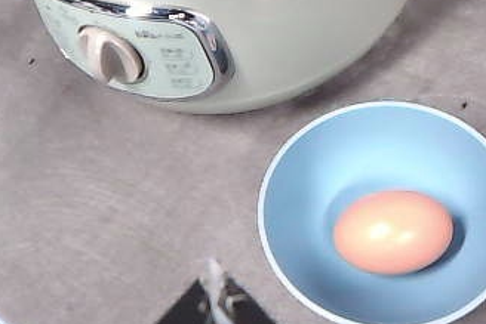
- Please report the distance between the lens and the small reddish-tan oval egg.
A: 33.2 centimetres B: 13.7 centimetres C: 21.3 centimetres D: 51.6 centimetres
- A
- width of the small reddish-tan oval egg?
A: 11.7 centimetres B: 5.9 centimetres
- B
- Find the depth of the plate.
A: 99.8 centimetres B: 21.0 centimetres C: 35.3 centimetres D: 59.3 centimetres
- C
